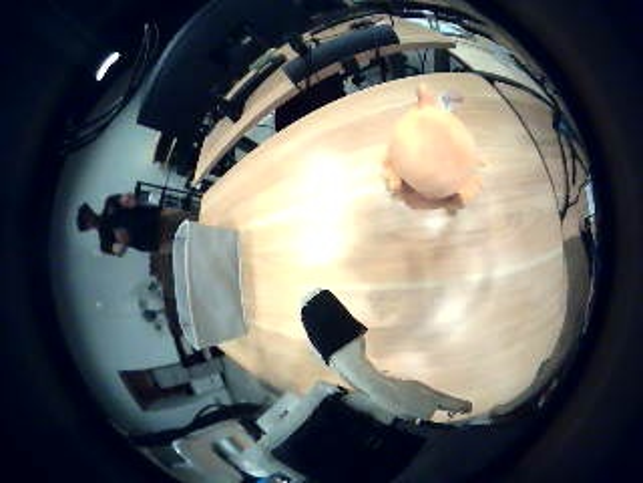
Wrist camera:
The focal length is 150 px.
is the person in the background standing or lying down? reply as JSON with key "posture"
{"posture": "standing"}

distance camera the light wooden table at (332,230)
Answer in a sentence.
The light wooden table at (332,230) sits 27.3 cm from the camera.

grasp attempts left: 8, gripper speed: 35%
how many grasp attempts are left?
8 attempts

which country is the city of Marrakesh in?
Marrakesh is in Morocco.

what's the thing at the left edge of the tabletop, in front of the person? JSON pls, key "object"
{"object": "grey bin"}

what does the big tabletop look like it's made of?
light wood or wood laminate

